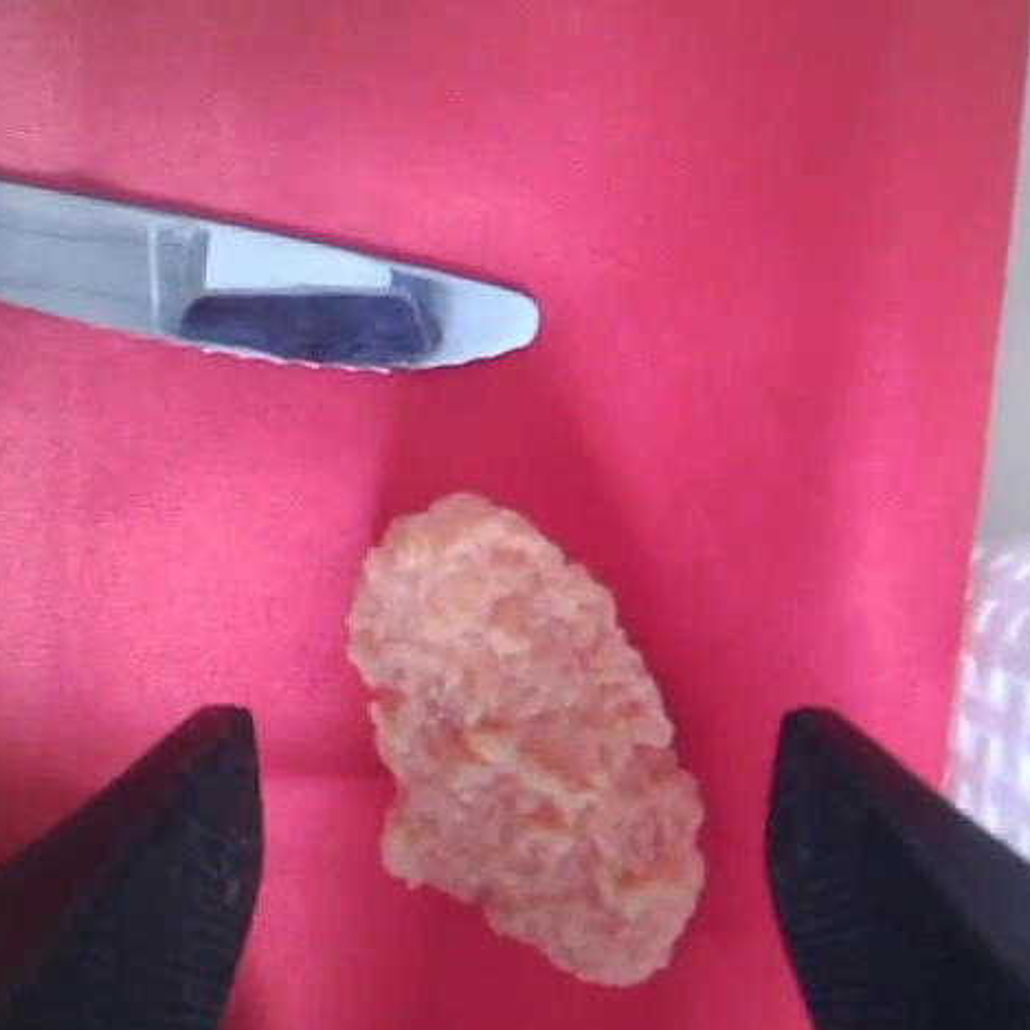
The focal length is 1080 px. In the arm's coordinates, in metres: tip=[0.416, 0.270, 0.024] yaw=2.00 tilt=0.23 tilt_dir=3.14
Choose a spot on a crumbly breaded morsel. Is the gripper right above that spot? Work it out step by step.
Crumbly breaded morsel: at (519, 734)
Going straight down, the gripper lands at: (510, 739)
Gap right in the image ≈ 0.002 m
Gap up in the image ≈ -0.001 m
Image right, in the arm's axes = (cos(yaw), sin(yaw)) = (cos(2.00), sin(2.00)) = (-0.416, 0.909)
Image up, in the arm's axes = (-sin(yaw), cos(yaw)) = (-0.909, -0.416)
Move = gap right × image right + gap up × image up = 0.002 × (-0.416, 0.909) + (-0.001) × (-0.909, -0.416) = (0.000, 0.002) m
New position = tip + move = (0.416, 0.270) + (0.000, 0.002) = (0.416, 0.272) m
Length of the move = √(0.000² + 0.002²) = 0.002 m
Lined up (within 0.02 m)? 0.002 < 0.02, so yes
